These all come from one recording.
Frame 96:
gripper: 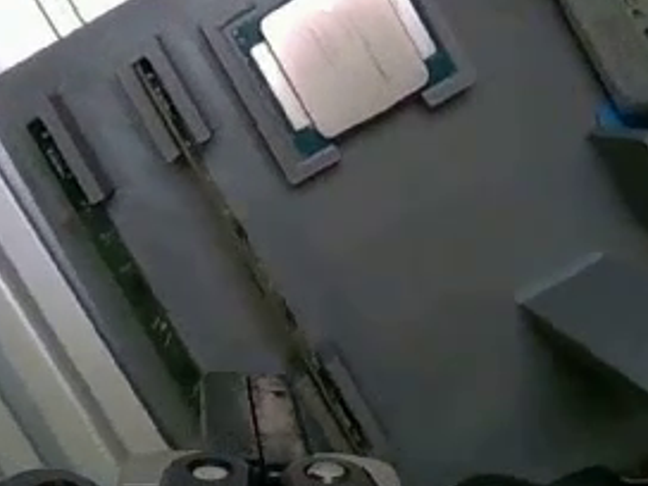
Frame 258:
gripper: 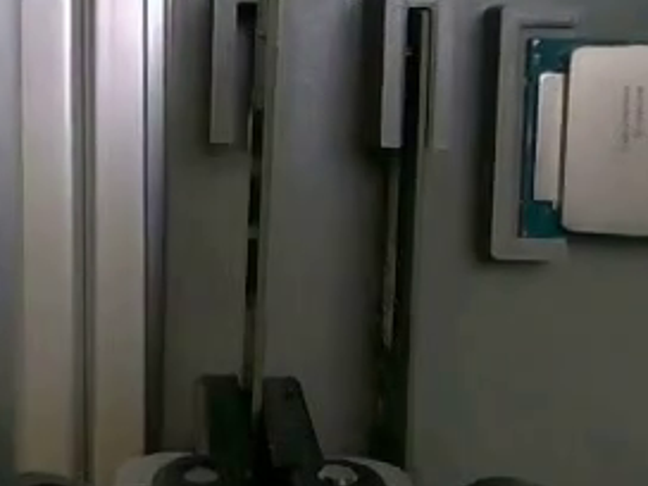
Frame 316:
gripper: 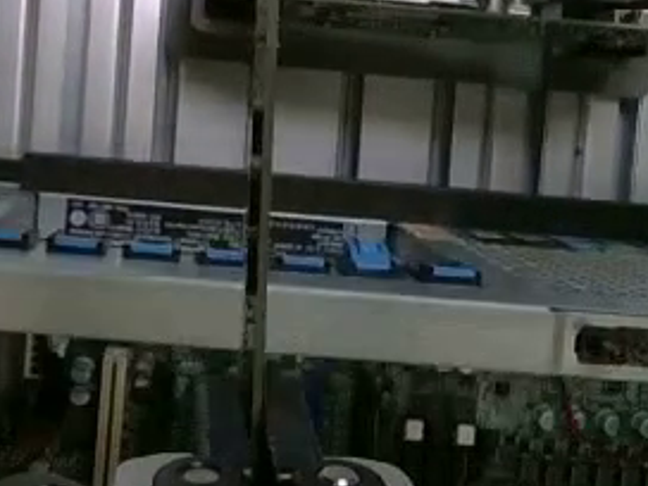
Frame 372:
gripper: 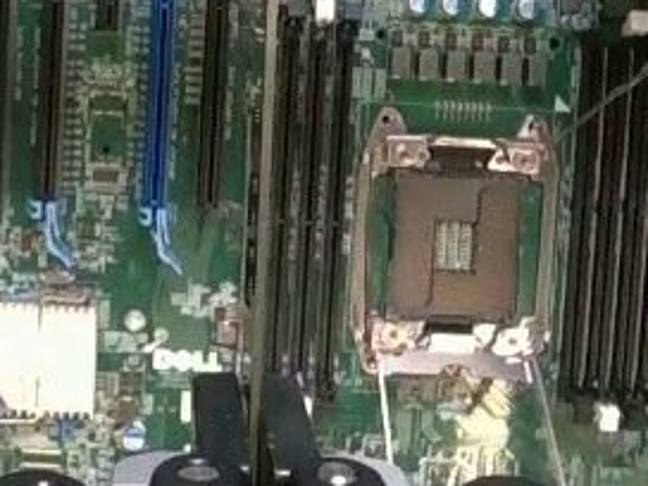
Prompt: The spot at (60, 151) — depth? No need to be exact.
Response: That's 35 cm.

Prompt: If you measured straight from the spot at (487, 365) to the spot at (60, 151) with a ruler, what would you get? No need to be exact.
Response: I get 18 cm.

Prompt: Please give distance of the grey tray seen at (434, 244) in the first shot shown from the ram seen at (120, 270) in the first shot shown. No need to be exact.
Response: Approximately 10 cm.

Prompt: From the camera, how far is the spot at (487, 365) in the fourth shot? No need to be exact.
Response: Roughly 39 cm.

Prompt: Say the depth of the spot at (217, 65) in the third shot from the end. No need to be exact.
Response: The depth is 20 cm.

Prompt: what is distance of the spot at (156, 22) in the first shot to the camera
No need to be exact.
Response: About 29 cm.

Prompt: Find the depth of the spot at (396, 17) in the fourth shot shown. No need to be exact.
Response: Its depth is about 36 cm.

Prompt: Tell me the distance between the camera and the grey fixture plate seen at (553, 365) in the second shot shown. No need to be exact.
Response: Roughly 24 cm from the viewpoint.

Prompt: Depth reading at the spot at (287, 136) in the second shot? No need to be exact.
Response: Approximately 22 cm.

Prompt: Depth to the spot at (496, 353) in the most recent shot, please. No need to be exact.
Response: 39 cm.

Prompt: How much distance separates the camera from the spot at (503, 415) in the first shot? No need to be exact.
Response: Somewhere near 32 cm.

